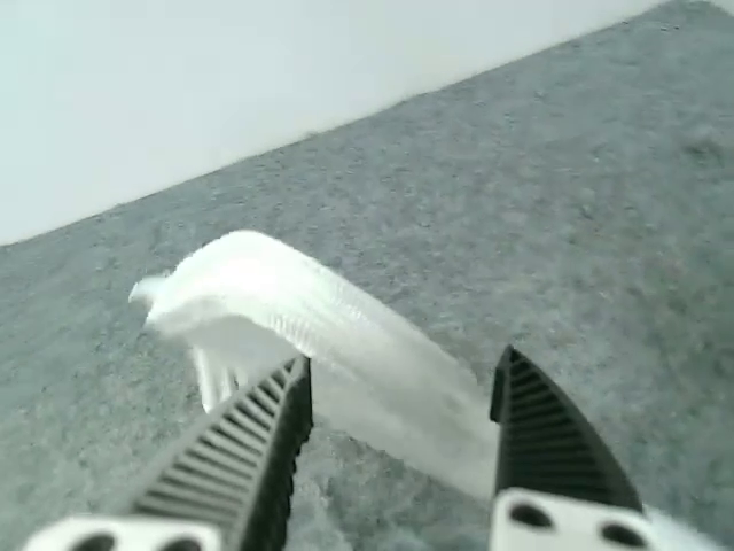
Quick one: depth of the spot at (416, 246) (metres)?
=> 0.361 m
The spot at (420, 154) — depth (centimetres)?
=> 41.7 cm
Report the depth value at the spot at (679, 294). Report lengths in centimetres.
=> 31.3 cm
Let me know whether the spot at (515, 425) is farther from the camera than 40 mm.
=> yes
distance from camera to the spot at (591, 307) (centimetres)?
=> 31.6 cm
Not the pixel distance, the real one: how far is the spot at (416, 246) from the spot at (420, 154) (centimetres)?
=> 9.6 cm
